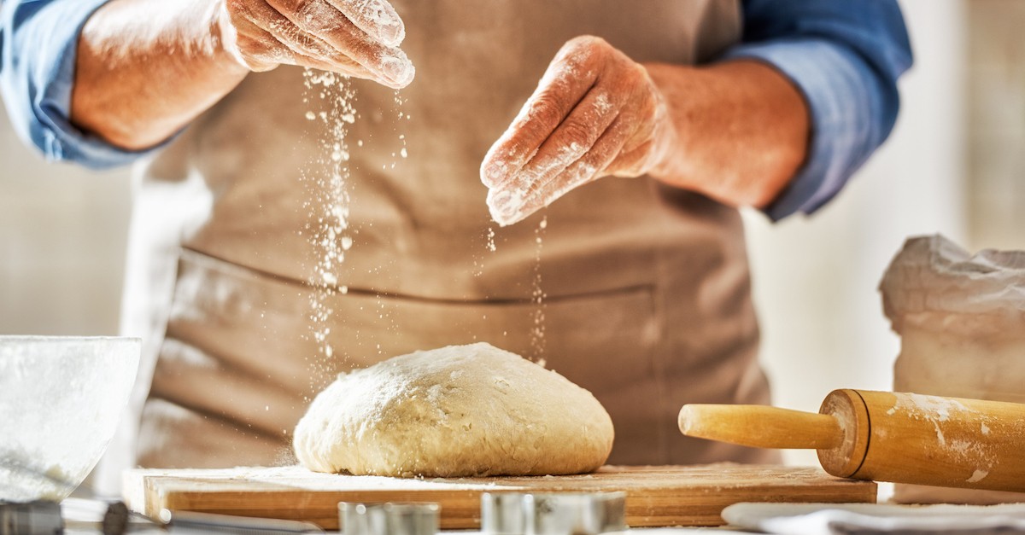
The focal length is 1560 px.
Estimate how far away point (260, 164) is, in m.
1.175
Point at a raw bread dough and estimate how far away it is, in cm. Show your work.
Location: (454, 417)
Edge pixels: (301, 421), (611, 421)
Apparent size = 611 - 301 = 310 px
Real size: about 19.7 cm
Distance = focal length * real size / apparent size = 1560 * 19.7 / 310 = 99.1 cm
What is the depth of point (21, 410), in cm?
85.8
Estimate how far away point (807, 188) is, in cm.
130.6
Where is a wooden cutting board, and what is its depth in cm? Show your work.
Location: (462, 494)
Edge pixels: (124, 489), (872, 489)
Apparent size = 872 - 124 = 748 px
Real size: about 44.5 cm
Distance = focal length * real size / apparent size = 1560 * 44.5 / 748 = 92.8 cm
